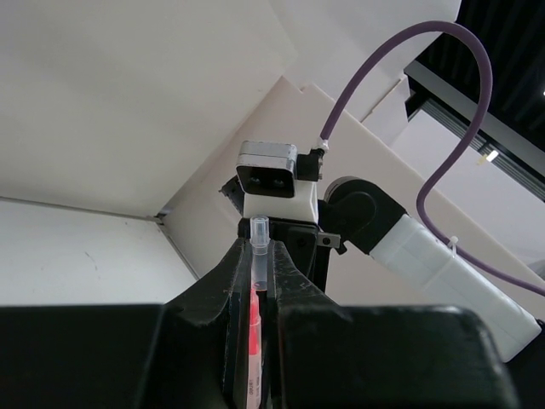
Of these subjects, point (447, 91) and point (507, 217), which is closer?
point (507, 217)

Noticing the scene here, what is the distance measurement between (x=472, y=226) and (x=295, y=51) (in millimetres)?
552

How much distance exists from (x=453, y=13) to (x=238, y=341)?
1550 millimetres

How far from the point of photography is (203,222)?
92.3 cm

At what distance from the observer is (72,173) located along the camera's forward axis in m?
0.620

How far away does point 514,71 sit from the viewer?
2.993m

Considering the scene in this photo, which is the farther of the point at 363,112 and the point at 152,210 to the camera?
the point at 363,112

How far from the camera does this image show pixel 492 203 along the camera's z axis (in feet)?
5.782

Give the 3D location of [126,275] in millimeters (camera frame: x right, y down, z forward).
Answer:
(-283, 126, 632)

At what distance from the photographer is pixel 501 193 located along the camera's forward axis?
5.754 ft

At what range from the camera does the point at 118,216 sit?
2.536 feet

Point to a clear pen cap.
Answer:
(260, 232)

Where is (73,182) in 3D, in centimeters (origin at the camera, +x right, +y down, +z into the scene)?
(-38.8, -5.1, 63.8)

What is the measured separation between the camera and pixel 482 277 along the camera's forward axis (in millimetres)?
328

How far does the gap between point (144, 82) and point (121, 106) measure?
0.060 m

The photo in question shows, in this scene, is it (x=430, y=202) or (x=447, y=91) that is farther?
(x=447, y=91)

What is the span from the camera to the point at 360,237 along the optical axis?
310 mm

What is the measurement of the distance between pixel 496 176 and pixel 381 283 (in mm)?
1448
